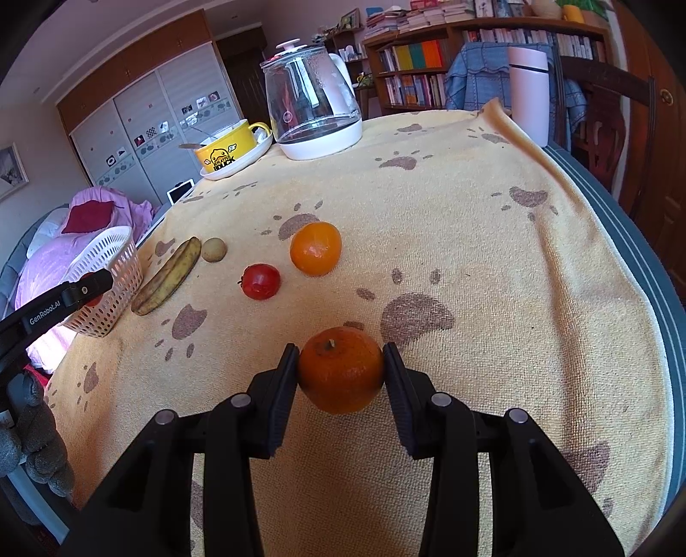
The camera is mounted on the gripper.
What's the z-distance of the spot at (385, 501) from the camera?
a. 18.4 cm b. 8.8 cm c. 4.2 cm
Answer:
b
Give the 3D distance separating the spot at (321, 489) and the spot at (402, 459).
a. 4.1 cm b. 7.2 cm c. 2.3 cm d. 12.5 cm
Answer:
a
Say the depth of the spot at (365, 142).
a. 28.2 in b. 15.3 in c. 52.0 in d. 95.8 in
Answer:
b
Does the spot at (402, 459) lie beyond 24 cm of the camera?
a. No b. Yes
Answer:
a
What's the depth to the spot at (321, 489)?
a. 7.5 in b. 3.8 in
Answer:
b
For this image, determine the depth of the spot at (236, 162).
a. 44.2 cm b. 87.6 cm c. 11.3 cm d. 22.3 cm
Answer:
a
